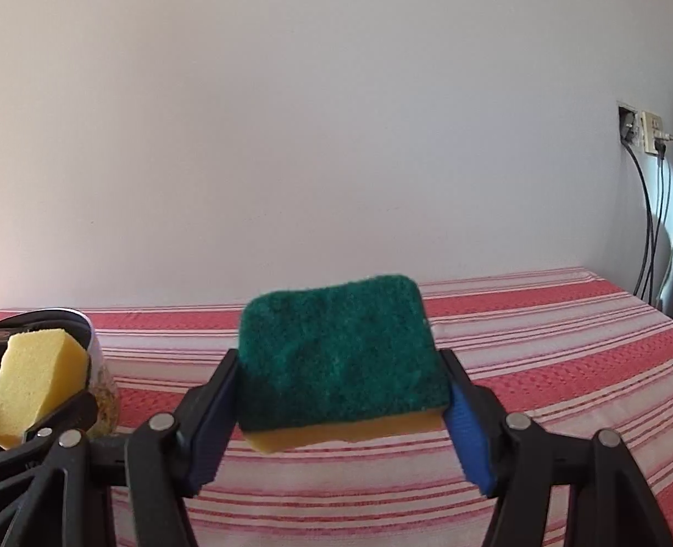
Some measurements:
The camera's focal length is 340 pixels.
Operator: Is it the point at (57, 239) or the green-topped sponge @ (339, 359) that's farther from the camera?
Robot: The point at (57, 239) is the more distant one.
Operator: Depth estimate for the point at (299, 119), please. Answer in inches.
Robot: Somewhere near 14.8 inches.
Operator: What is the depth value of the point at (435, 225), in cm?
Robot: It's 43.7 centimeters away.
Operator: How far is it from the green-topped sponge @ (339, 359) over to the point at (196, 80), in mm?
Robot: About 401 millimeters.
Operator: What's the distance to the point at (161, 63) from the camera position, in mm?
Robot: Approximately 330 millimeters.
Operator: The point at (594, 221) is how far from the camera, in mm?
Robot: About 455 millimeters from the camera.
